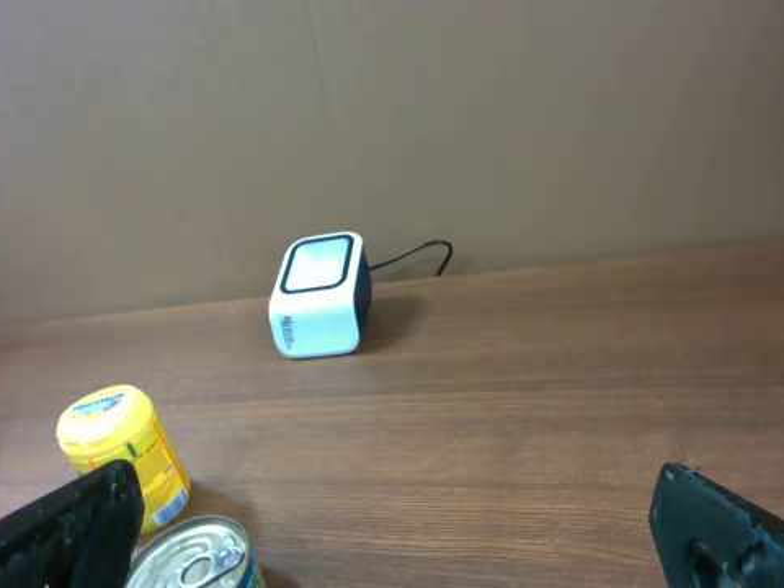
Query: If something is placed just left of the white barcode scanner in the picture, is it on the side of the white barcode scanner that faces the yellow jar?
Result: yes
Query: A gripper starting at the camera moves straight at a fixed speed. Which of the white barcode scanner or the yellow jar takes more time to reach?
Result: the white barcode scanner
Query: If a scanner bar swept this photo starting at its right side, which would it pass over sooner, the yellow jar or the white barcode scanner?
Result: the white barcode scanner
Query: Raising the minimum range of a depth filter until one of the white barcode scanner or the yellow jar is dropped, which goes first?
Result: the yellow jar
